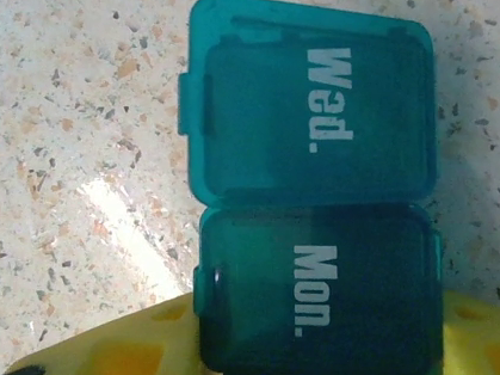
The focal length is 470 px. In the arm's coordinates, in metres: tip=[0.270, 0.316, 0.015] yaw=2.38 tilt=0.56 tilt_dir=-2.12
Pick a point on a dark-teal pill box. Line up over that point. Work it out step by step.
Dark-teal pill box: at (314, 210)
Where the gripper would land: (322, 315)
Gap right in the image ≈ 0.001 m
Gap up in the image ≈ 0.022 m
Image right, in the arm's axes = (cos(yaw), sin(yaw)) = (cos(2.38), sin(2.38)) = (-0.724, 0.690)
Image up, in the arm's axes = (-sin(yaw), cos(yaw)) = (-0.690, -0.724)
Move = gap right × image right + gap up × image up = 0.001 × (-0.724, 0.690) + 0.022 × (-0.690, -0.724) = (-0.016, -0.015) m
New position = tip + move = (0.270, 0.316) + (-0.016, -0.015) = (0.254, 0.301) m
Distance to move = √((-0.016)² + (-0.015)²) = 0.022 m
Lined up before the move (within 0.02 m)? 0.022 ≥ 0.02, so no
